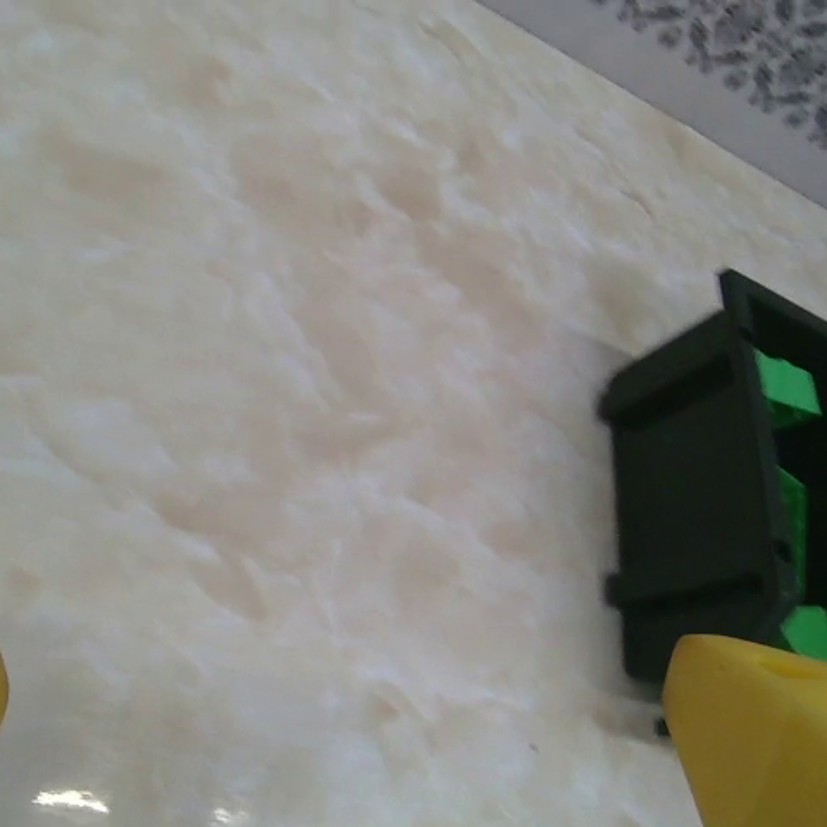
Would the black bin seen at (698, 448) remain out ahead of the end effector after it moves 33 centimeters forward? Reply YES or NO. NO
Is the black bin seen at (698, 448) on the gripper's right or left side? Right.
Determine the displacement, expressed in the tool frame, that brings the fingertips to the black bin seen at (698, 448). Right 14.6 centimeters; down 5.7 centimeters; forward 17.0 centimeters.
